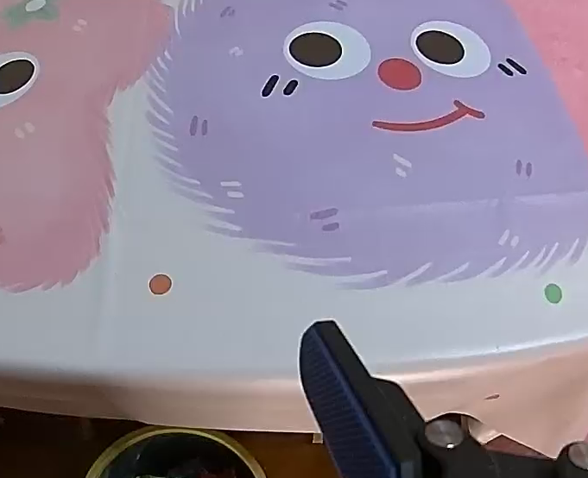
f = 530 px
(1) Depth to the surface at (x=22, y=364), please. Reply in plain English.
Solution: Looks like 25.9 cm.
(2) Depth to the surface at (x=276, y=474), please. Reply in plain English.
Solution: Looks like 80.5 cm.
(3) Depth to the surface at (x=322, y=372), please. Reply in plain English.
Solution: Looks like 11.1 cm.
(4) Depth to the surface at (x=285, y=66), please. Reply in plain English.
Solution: Looks like 37.1 cm.
